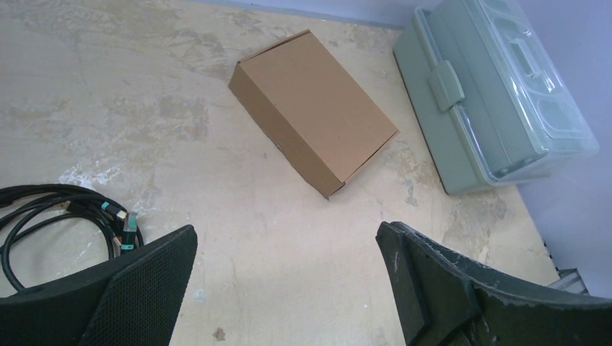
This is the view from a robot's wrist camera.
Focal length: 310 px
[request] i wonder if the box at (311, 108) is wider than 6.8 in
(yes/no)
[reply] yes
